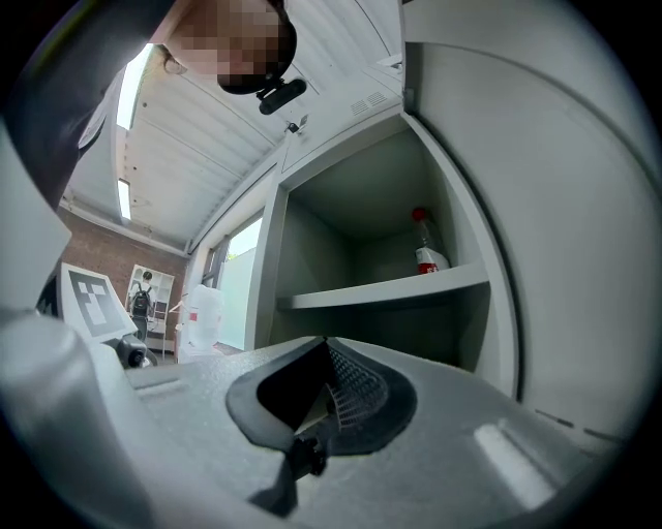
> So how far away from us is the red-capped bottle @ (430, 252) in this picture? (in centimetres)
About 30.8 cm
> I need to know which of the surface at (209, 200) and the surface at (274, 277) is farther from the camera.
The surface at (209, 200)
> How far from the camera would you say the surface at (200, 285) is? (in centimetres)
About 98.6 cm
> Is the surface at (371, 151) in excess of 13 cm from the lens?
Yes
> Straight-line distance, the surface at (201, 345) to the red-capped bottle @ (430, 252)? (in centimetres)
About 141.8 cm
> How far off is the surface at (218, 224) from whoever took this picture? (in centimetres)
About 230.8 cm
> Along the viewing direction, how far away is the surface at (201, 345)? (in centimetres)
About 85.5 cm
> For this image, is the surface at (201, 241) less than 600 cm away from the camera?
Yes
